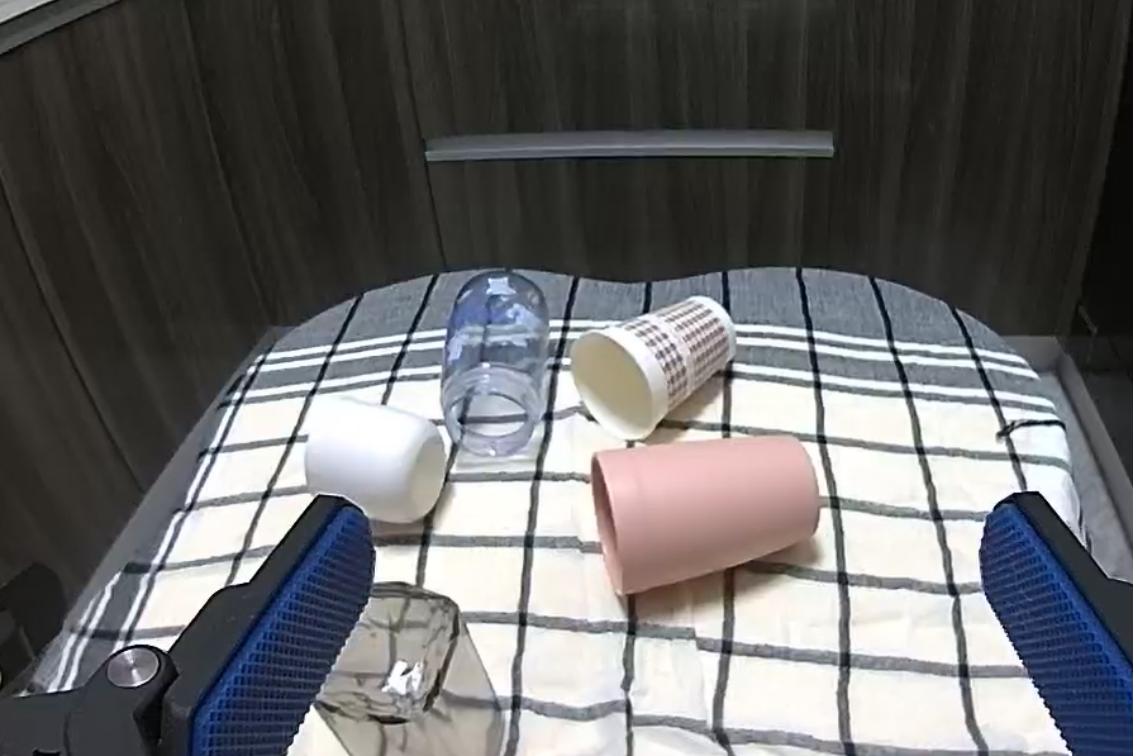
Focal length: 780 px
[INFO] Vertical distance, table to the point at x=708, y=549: 0.037 meters
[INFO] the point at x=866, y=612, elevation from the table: 0.000 meters
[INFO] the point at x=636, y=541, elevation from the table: 0.052 meters
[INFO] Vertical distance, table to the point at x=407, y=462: 0.051 meters
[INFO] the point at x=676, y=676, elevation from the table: 0.000 meters
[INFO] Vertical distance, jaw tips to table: 0.235 meters
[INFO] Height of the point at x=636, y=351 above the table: 0.064 meters
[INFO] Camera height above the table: 0.333 meters
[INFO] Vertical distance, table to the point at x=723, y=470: 0.062 meters
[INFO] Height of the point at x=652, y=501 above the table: 0.063 meters
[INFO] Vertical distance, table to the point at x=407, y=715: 0.084 meters
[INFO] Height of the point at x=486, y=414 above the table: 0.033 meters
